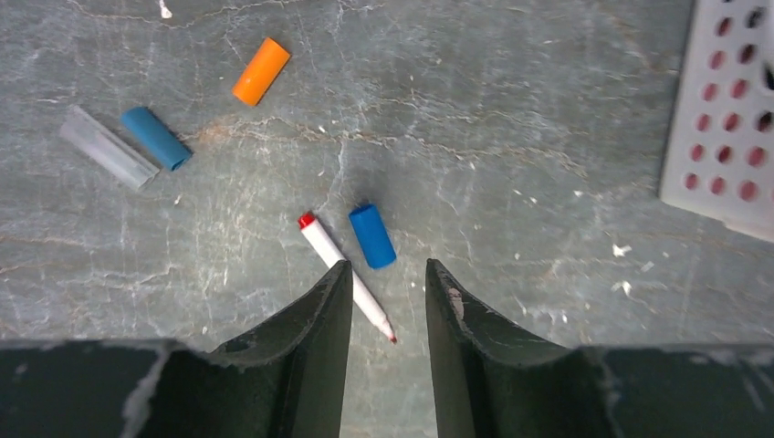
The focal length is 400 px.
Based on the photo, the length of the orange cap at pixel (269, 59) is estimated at 3.0 cm.
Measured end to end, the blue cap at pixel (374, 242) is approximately 3.2 cm.
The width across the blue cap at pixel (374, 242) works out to 1.5 cm.
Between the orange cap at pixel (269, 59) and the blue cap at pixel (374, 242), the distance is 9.7 cm.
